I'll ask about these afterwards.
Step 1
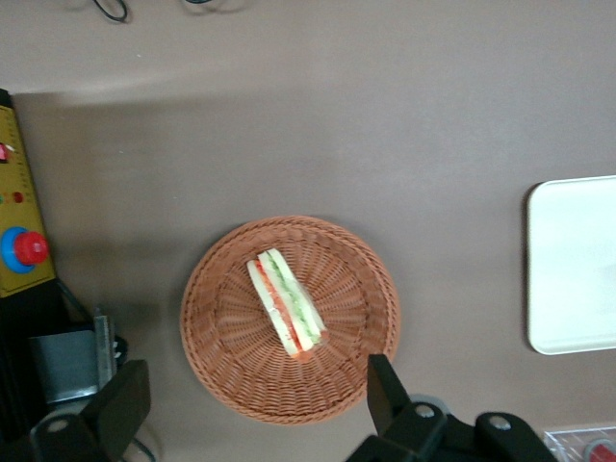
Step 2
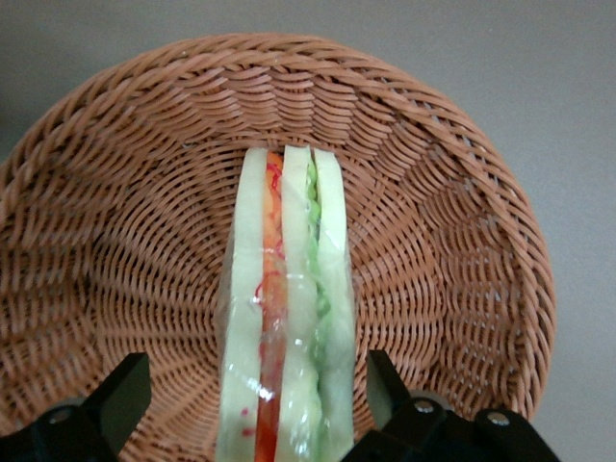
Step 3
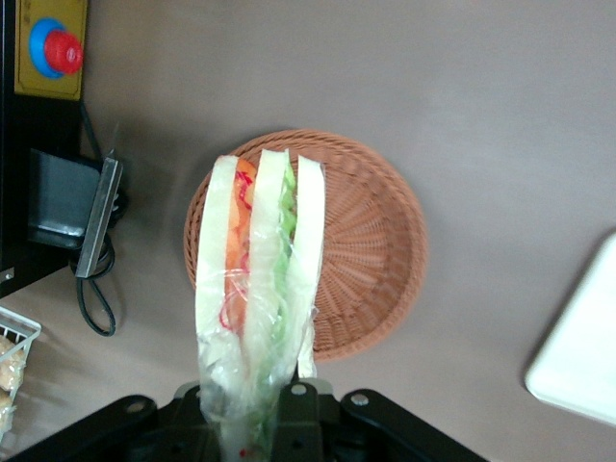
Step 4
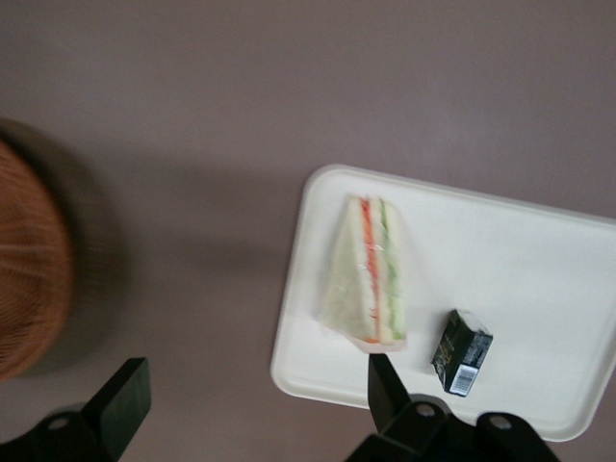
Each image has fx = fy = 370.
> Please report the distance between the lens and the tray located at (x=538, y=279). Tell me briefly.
About 40.0 centimetres from the camera.
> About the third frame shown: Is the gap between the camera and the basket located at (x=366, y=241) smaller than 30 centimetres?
No.
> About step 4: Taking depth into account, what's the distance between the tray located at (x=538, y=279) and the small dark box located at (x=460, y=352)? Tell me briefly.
That's roughly 12.4 centimetres.
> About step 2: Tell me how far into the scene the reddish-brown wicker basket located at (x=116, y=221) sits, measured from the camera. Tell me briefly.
Maybe 21.3 centimetres.
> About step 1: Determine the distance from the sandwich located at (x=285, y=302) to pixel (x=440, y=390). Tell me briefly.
The distance is about 30.7 centimetres.
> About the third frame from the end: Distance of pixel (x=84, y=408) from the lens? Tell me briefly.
Approximately 10.9 centimetres.
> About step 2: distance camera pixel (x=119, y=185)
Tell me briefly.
Looks like 20.7 centimetres.
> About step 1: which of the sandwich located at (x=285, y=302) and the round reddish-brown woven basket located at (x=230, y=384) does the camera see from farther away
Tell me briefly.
That would be the round reddish-brown woven basket.
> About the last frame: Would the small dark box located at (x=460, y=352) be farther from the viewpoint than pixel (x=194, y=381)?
No.
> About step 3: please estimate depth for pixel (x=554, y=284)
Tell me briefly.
48.7 centimetres, roughly.
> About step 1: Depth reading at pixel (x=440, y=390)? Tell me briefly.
Its depth is about 57.8 centimetres.
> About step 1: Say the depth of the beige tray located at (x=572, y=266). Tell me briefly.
Close to 55.5 centimetres.
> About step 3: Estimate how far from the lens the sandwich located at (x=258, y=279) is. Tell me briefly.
I'd say 13.2 centimetres.
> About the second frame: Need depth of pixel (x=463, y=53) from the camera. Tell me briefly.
That's 21.2 centimetres.
